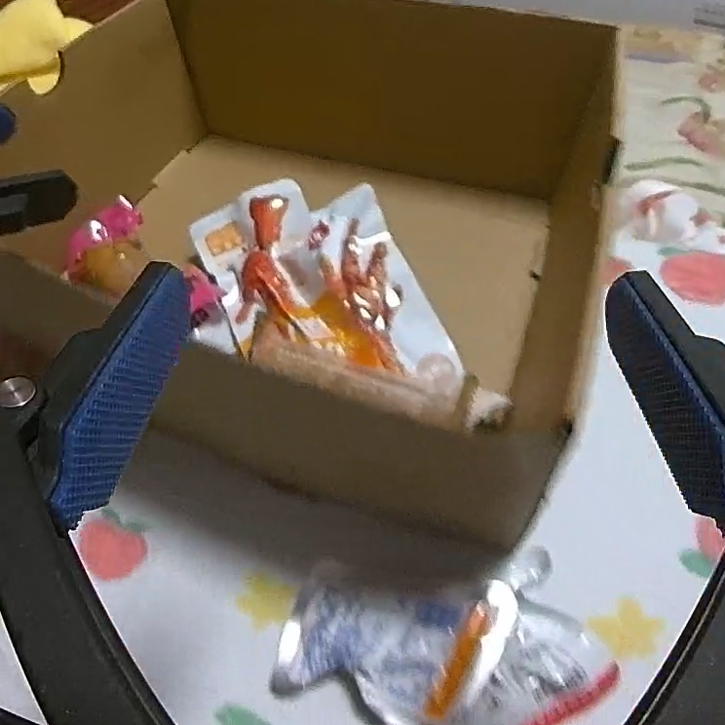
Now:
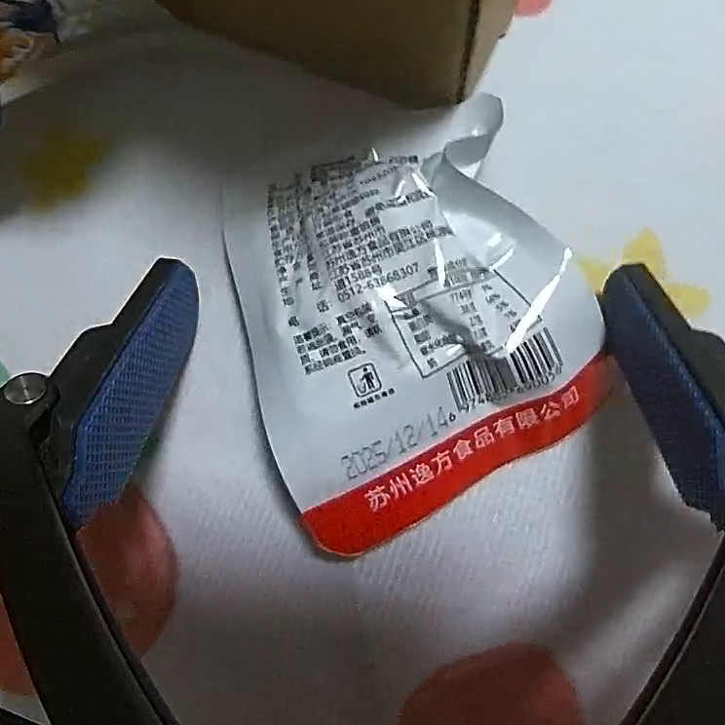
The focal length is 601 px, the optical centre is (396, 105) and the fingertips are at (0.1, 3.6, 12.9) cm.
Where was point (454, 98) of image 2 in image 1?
[512, 545]
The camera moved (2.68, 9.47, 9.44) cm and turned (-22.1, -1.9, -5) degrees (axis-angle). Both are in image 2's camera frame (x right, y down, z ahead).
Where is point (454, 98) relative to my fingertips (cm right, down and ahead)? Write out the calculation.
In image 1: (512, 545)
Lens distortion: too large to triangulate
Depth ≈ 13.6 cm
Right of the camera = (x − centre x) × depth ÷ focal length = (454 − 396) × 13.6 ÷ 601 = 1.3 cm
Down from the camera = (y − centre y) × depth ÷ focal length = (98 − 105) × 13.6 ÷ 601 = -0.2 cm
From the fingertips = (right, down, depth) − fingertips = (1.3, -0.2, 13.6) − (0.1, 3.6, 12.9) = (1.2, -3.8, 0.7) cm
Between the fingers? no
